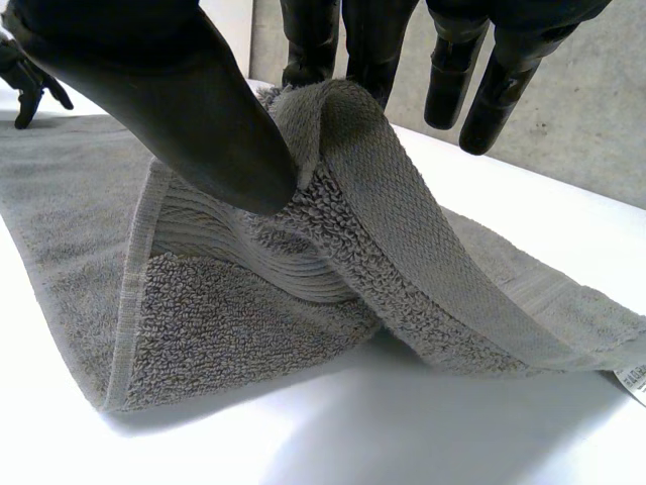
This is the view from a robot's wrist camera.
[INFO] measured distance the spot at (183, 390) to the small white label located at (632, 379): 10.1 inches
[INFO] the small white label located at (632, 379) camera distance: 9.4 inches
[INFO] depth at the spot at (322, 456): 6.8 inches
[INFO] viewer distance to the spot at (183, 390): 6.9 inches
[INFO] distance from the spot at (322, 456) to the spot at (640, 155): 26.3 inches
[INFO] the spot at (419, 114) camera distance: 32.0 inches
